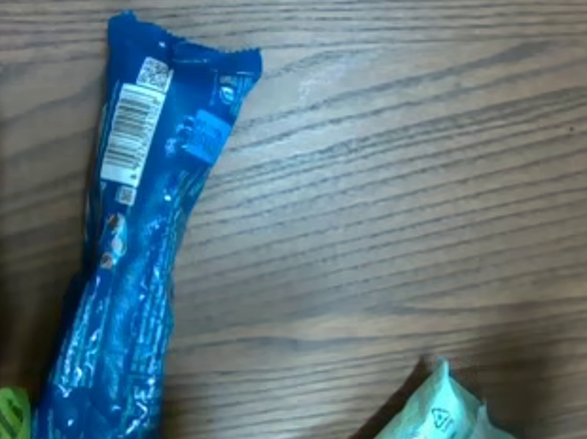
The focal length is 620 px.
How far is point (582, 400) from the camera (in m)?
0.34
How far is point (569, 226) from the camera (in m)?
0.32
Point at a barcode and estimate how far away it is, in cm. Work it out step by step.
Location: (137, 110)
Endpoints: (117, 180), (143, 89)
Span in pixels = √((143 - 117)² + (180 - 89)²) = 95 px
True span ≈ 3.5 cm
Depth = focal length × true span / span in pixels = 620 × 3.5 / 95 = 22.8 cm
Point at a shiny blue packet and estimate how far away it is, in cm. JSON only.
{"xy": [178, 84], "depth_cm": 23.1}
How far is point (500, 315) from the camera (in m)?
0.32
